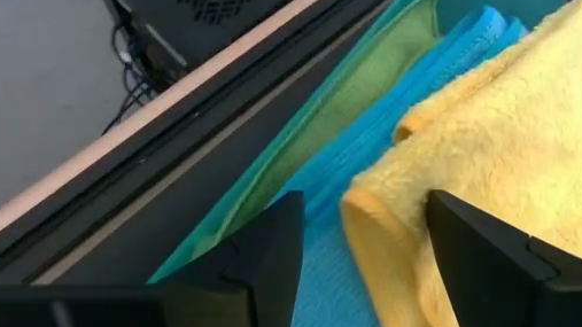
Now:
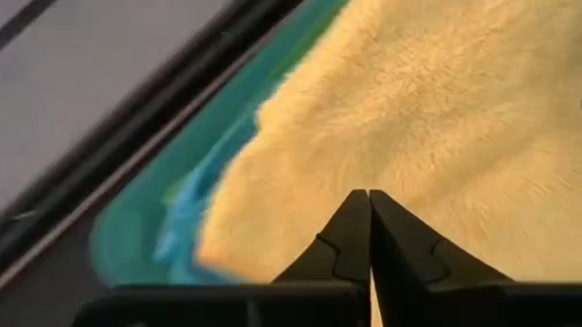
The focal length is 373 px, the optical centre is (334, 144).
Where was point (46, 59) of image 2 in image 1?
out of view
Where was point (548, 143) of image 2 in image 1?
hidden
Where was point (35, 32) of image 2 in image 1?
out of view
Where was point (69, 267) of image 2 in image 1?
out of view
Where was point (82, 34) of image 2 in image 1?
out of view
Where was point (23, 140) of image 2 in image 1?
out of view
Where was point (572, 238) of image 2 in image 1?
out of view
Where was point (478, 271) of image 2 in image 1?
on the gripper
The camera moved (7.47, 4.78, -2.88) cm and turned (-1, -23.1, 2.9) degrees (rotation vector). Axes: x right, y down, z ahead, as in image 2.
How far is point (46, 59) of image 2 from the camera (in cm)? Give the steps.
Match in image 1: out of view, so can't triangulate
Depth ≈ 115.7 cm
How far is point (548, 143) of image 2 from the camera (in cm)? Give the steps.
Match in image 1: hidden, so can't triangulate
Depth ≈ 13.8 cm
